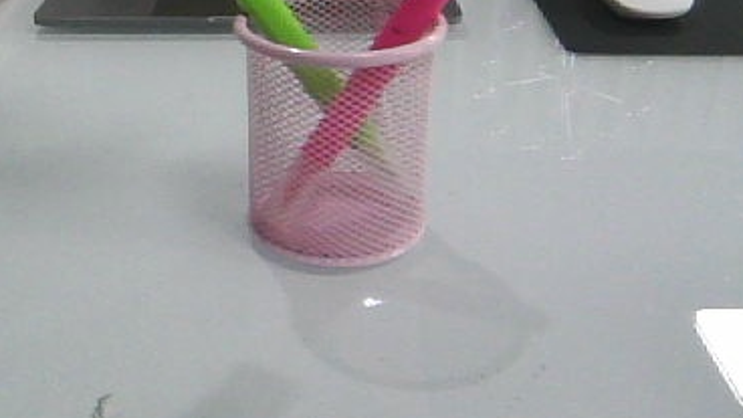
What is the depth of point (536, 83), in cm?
61.5
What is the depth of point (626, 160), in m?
0.521
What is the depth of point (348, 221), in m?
0.412
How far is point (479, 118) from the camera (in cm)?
57.0
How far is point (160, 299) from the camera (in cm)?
41.0
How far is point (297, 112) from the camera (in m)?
0.397
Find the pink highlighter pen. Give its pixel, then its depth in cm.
(404, 23), 41.4 cm
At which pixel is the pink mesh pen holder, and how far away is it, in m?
(342, 146), 0.401 m
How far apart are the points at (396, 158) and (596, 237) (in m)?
0.110
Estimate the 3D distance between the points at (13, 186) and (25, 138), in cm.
5.9
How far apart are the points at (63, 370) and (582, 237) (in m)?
0.235
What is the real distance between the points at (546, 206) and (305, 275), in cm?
13.1
